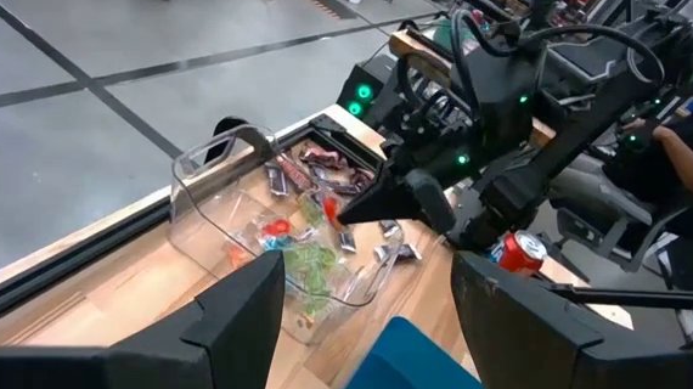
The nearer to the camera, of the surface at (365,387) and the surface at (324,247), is the surface at (365,387).
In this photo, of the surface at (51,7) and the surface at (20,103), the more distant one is the surface at (51,7).
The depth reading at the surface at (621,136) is 5 feet.
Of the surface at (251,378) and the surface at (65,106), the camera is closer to the surface at (251,378).
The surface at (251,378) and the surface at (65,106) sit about 7 feet from each other.
